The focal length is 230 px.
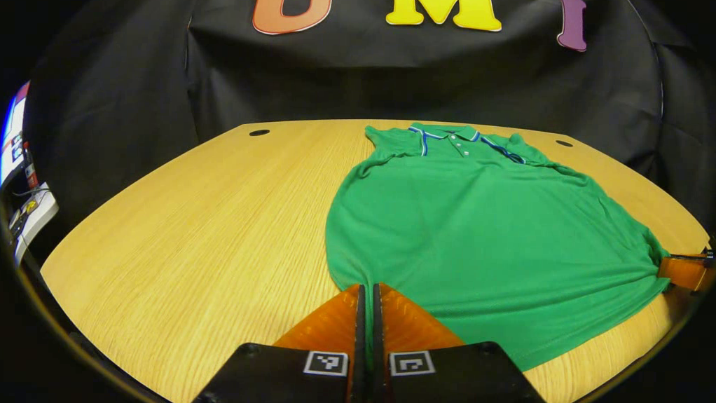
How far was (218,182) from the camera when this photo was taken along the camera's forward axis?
0.290m

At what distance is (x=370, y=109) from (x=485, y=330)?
617 millimetres

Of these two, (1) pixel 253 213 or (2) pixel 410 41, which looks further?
(2) pixel 410 41

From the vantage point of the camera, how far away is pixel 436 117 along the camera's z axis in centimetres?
57.5

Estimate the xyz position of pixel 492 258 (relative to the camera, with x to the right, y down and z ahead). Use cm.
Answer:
(11.7, 5.8, 16.5)

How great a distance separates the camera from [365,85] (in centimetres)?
54.1

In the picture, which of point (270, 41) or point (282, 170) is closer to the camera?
point (282, 170)

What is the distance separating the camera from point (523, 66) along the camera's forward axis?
1.406ft

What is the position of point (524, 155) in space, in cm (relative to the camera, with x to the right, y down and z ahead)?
(30.5, -8.9, 32.1)

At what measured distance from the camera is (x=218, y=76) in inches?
20.97

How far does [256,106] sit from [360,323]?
2.354ft

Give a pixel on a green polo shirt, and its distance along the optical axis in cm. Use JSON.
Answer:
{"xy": [488, 228], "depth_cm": 19.5}

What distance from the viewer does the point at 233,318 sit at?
0.130 meters

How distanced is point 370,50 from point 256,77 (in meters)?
0.359

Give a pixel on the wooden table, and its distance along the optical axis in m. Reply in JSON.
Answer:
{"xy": [208, 228], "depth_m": 0.207}

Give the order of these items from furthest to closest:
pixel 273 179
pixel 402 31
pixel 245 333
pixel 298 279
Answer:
pixel 402 31, pixel 273 179, pixel 298 279, pixel 245 333

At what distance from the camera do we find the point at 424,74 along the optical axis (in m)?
0.504

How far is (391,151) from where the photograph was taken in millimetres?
341

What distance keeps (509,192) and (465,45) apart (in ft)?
1.733
